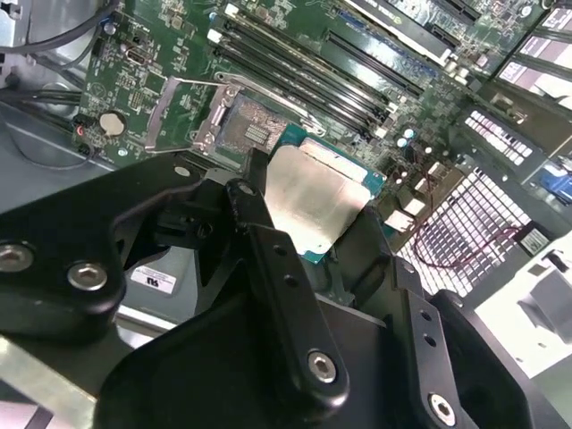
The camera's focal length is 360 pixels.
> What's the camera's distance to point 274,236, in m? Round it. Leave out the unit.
0.09
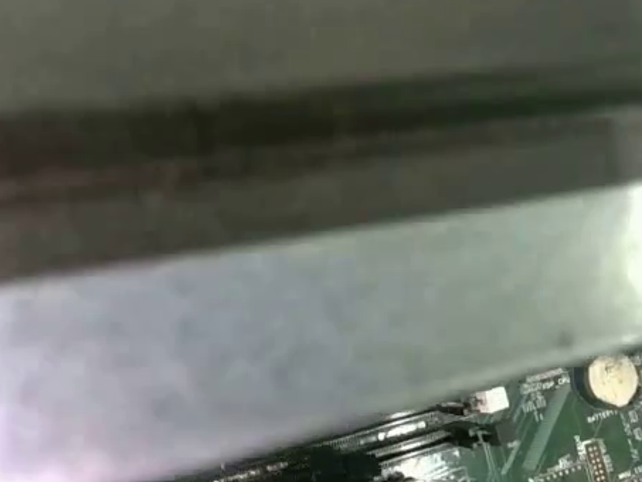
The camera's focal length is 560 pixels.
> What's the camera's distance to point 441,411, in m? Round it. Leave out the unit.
0.17
